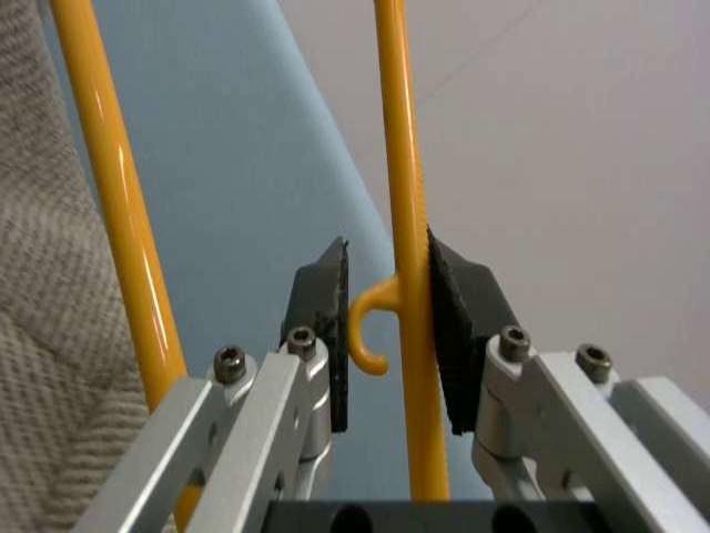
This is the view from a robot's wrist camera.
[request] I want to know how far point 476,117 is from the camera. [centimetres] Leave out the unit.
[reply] 67.8
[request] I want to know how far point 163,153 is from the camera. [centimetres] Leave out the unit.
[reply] 54.9
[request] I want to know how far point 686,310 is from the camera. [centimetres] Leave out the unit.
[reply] 63.6
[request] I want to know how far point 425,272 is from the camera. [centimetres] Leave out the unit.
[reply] 13.1
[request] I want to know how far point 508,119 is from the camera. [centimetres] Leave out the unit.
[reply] 67.3
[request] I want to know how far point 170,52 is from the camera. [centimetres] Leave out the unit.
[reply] 56.4
